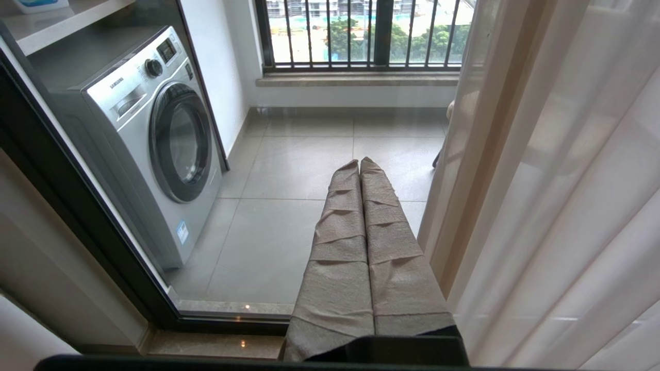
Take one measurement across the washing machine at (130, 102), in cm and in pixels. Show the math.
Real span: about 83.7 cm
Edges: (94, 29), (197, 238)
Span in the image = sqrt((197 - 94)^2 + (238 - 29)^2) = 233 px
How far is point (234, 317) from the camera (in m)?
1.159
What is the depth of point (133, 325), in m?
1.070
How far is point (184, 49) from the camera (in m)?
1.281
